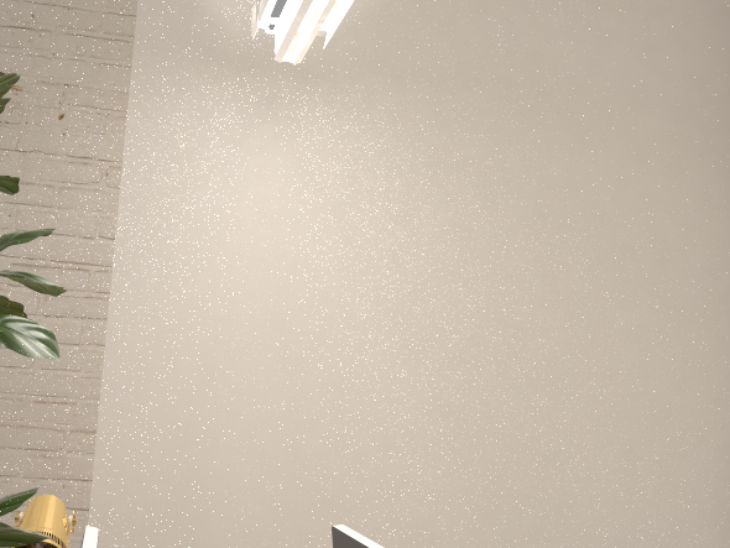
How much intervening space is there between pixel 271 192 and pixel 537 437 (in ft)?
3.59

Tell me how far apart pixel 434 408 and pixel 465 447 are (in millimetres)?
148

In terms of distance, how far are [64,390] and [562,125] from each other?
67.8 inches

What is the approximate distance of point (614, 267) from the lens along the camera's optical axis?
3.48 metres

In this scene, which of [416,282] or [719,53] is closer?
[416,282]

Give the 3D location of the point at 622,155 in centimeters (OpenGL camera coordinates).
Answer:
(82, 38, -352)

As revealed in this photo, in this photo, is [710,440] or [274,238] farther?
[710,440]

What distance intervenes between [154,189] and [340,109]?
2.03 ft

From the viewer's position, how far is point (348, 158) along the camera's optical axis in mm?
3315

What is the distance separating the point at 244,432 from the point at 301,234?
61 cm

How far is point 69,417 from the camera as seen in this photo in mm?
3051

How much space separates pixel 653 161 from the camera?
3546mm

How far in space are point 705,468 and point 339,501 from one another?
1166mm

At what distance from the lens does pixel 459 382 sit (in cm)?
332

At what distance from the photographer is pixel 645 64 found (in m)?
3.57

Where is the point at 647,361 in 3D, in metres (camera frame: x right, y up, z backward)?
(0.88, -0.27, -3.47)

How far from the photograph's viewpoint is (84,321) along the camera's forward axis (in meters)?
3.09

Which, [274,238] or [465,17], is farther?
[465,17]

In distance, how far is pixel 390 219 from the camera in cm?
333

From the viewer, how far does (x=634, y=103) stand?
3551mm

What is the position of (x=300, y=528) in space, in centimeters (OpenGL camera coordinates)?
(-19, -74, -316)
